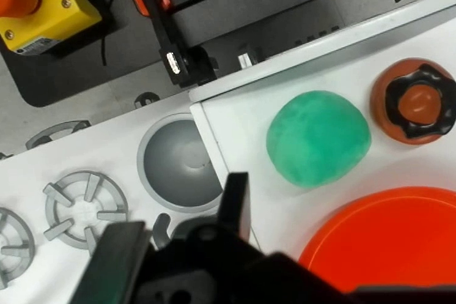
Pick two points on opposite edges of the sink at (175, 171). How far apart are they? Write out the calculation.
Actual span ≈ 15.7 cm
Opposite edges: (156, 123), (193, 212)
Span in pixels = sqrt((193 - 156)^2 + (212 - 123)^2) = 96 px
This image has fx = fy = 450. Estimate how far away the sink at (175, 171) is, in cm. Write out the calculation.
Distance from the camera = focal length * actual span / span in pixels = 450 * 15.7 / 96 = 73.6 cm
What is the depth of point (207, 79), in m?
0.479
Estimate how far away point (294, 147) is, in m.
0.276
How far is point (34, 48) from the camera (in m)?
0.389
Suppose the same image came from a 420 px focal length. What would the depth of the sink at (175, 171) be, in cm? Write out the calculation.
Distance from the camera = focal length * actual span / span in pixels = 420 * 15.7 / 96 = 68.7 cm
